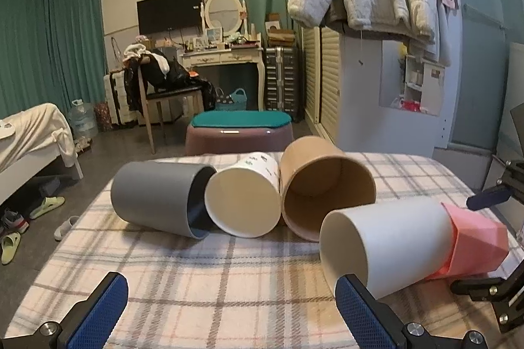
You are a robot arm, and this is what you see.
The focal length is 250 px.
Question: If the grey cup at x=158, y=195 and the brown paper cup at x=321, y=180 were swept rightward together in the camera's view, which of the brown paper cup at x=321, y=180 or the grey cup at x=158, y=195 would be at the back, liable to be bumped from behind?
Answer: the grey cup

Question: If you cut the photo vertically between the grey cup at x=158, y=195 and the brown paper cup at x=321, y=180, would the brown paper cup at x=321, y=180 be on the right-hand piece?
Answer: yes

